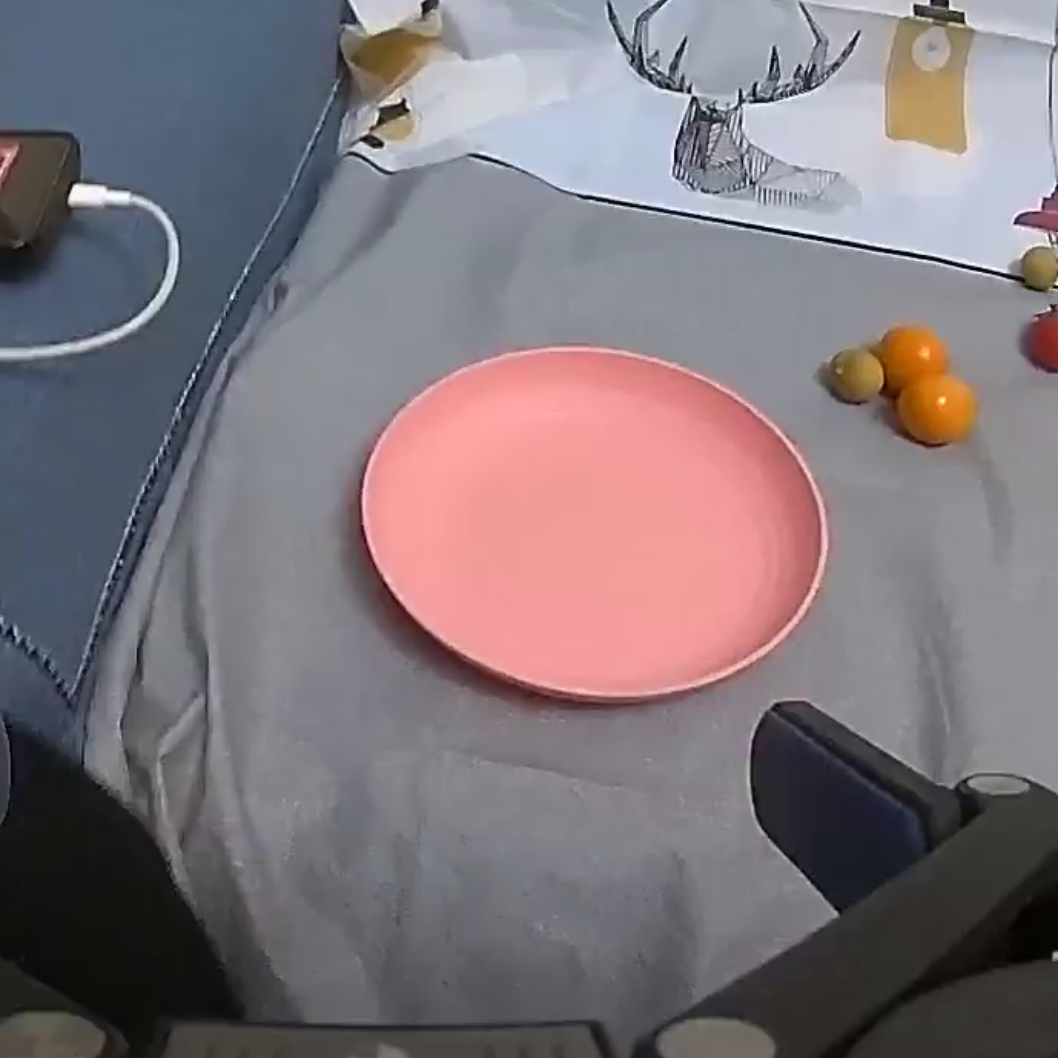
<question>Which side of the pink plate at pixel 591,525 is the grey cloth at pixel 396,839 on in the image, left or right?
a) right
b) left</question>
<answer>b)</answer>
<question>To put the grey cloth at pixel 396,839 at the pink plate at pixel 591,525, which way in the frame must it move? Select up or down.
a) up
b) down</question>
<answer>a)</answer>
<question>Is the pink plate at pixel 591,525 too wide for gripper fingers that max out at 0.4 m?
a) Yes
b) No</question>
<answer>b)</answer>
